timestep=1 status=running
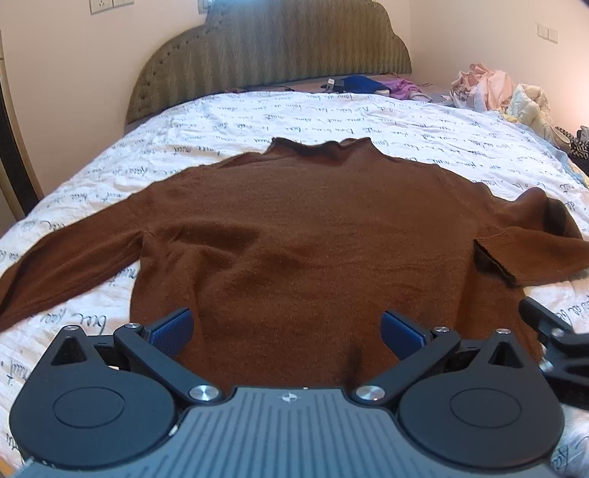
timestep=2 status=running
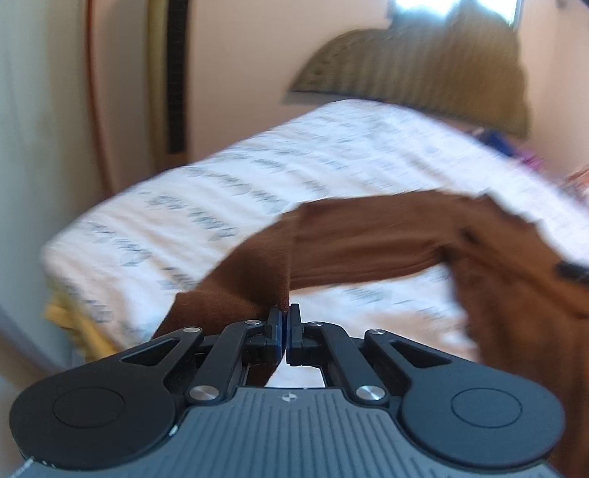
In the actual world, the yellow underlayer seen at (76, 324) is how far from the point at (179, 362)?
19.9 centimeters
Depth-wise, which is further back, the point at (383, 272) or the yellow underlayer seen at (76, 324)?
The point at (383, 272)
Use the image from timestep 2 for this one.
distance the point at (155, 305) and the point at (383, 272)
20.9 centimeters
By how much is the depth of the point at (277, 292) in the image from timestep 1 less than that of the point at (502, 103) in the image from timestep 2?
111.7 centimeters
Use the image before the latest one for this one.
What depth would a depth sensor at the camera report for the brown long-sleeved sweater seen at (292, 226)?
27.9 centimeters
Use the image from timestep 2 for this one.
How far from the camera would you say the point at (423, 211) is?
35.7 centimeters
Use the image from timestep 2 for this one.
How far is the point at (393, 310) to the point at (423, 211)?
17.8 centimeters
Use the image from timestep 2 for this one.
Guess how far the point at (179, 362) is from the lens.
7.1 centimeters
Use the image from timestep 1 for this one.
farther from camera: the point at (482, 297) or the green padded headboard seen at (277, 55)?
The green padded headboard seen at (277, 55)
